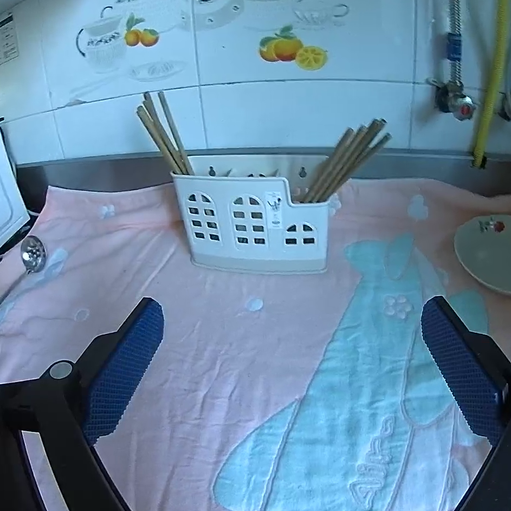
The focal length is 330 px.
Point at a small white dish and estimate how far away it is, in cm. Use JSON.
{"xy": [506, 252], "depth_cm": 42.1}
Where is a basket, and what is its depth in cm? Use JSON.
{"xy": [241, 218], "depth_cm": 40.1}
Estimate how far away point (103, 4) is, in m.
0.412
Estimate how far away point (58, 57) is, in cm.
45.9
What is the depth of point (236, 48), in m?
0.451
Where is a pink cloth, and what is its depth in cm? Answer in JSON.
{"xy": [241, 350], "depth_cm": 33.3}
